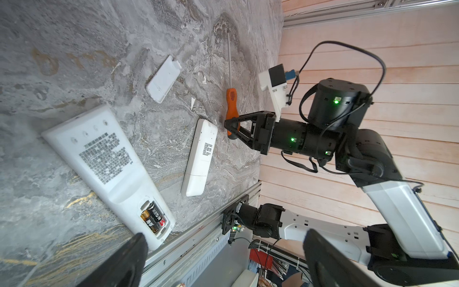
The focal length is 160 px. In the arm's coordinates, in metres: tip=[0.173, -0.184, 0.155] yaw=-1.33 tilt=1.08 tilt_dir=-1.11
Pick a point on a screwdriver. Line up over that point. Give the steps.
Screwdriver: at (232, 94)
Going straight down, the gripper lands at: (104, 187)
Gap right in the image ~ 0.255 m
Gap up in the image ~ 0.086 m
Image right, in the arm's axes = (cos(yaw), sin(yaw)) = (cos(-1.33), sin(-1.33)) = (0.238, -0.971)
Image up, in the arm's axes = (-sin(yaw), cos(yaw)) = (0.971, 0.238)
Move = gap right * image right + gap up * image up = 0.255 * (0.238, -0.971) + 0.086 * (0.971, 0.238) = (0.144, -0.227) m
Target = tip + move = (0.173, -0.184) + (0.144, -0.227) = (0.317, -0.411) m
Distance to move = sqrt(0.144**2 + (-0.227)**2) = 0.269 m
Already lined up (within 0.02 m)? 0.269 >= 0.02, so no
